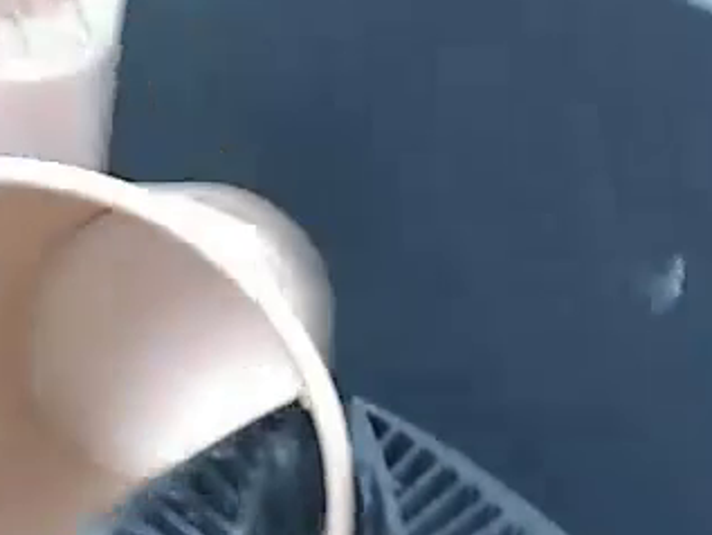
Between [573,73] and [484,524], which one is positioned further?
[573,73]

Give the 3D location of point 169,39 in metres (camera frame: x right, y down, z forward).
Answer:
(-0.065, -0.080, 0.357)

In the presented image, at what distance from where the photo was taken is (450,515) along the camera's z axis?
0.10 m

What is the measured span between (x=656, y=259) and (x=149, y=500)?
11.66 inches

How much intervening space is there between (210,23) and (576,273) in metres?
0.16

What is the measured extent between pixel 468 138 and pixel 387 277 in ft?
0.21

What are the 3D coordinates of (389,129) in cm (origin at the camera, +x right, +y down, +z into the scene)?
(1.2, -5.0, 36.4)

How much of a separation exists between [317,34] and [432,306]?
110 millimetres

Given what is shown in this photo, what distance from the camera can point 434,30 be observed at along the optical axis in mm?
384

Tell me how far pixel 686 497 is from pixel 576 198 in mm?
111

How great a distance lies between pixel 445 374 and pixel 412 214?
0.06 metres

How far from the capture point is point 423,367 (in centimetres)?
33.5

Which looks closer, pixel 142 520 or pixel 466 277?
pixel 142 520

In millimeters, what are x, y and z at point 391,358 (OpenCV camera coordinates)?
(12, 30, 334)

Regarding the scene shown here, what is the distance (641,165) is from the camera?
0.38 m

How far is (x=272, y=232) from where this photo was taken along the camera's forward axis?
339mm

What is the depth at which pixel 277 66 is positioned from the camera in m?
0.36

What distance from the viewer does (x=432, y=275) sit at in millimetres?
348

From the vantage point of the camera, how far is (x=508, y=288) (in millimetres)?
353

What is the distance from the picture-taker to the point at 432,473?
0.11 metres

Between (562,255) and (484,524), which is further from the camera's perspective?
(562,255)
